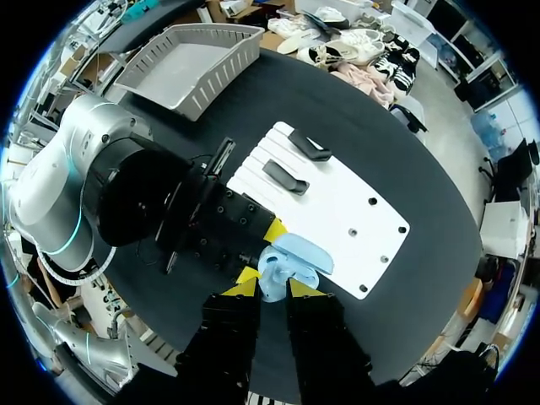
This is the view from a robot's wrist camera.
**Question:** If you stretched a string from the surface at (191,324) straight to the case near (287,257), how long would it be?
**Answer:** 30.3cm.

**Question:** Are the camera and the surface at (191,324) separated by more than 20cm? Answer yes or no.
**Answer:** Yes.

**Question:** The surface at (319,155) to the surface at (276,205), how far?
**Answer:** 9.6cm.

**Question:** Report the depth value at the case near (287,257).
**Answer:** 12.1cm.

